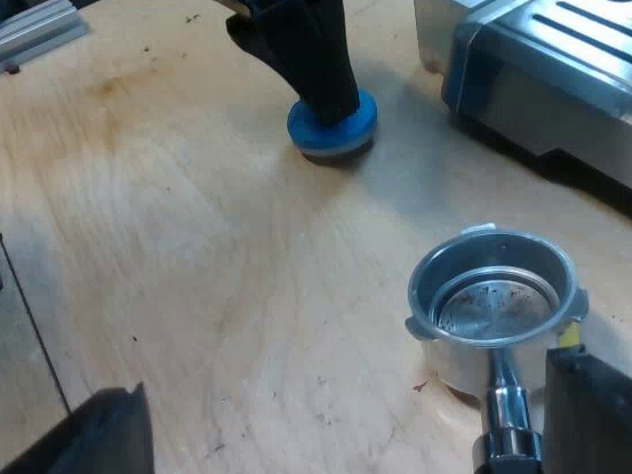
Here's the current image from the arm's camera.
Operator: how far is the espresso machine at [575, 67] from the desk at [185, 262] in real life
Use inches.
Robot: 8.0 in.
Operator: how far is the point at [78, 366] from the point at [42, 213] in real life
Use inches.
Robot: 4.9 in.
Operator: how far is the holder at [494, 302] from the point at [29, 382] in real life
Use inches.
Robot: 8.2 in.
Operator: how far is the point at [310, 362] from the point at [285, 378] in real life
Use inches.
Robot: 0.5 in.
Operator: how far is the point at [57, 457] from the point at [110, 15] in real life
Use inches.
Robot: 21.7 in.
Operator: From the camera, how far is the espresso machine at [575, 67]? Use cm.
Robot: 30.3 cm.
